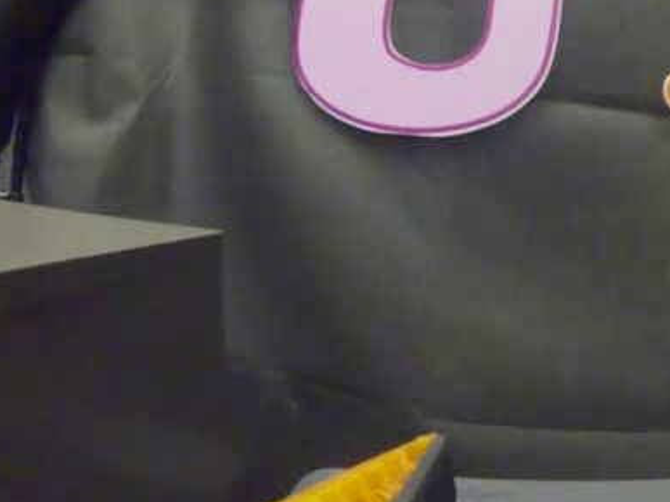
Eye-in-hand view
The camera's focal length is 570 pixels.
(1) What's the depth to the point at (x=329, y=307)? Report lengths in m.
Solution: It's 0.563 meters away.
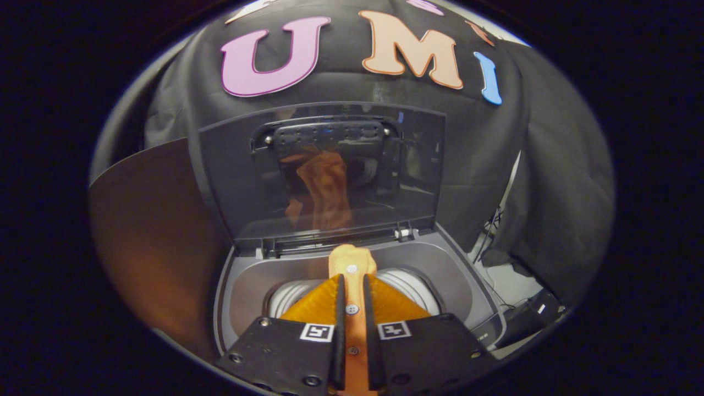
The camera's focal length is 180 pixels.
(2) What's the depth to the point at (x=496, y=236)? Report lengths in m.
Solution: It's 0.916 meters away.
